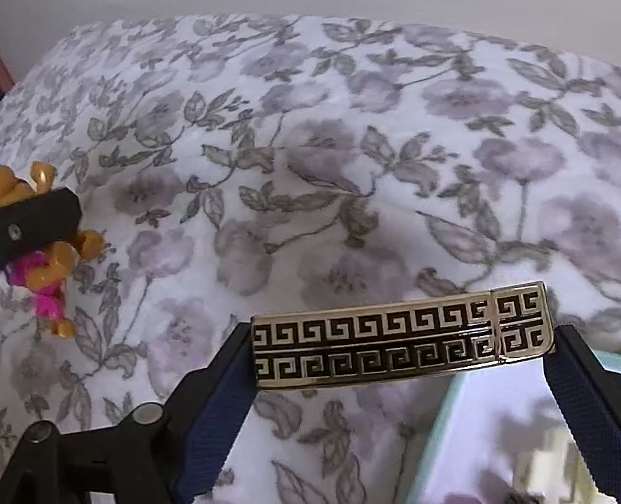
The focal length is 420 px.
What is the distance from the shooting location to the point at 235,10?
1.676 ft

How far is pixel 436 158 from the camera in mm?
297

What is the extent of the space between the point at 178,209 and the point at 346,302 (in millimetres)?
167

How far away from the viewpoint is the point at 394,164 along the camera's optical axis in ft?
0.98

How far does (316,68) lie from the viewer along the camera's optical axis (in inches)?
15.42

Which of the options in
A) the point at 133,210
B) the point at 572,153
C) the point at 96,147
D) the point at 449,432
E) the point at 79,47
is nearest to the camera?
the point at 449,432

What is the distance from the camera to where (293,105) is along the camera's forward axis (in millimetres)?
370

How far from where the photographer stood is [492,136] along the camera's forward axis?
0.30 m

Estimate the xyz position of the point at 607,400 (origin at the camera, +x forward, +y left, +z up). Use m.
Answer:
(0.064, -0.056, -0.031)

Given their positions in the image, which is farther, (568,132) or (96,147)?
(96,147)

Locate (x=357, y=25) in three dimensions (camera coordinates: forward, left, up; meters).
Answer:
(0.417, -0.044, 0.250)

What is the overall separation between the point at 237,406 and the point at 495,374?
0.17 m

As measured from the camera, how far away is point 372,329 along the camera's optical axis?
0.338 ft

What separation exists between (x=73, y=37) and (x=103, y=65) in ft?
0.83

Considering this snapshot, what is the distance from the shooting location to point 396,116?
1.086 ft

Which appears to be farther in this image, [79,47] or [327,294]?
[79,47]

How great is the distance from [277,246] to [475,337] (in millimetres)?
212
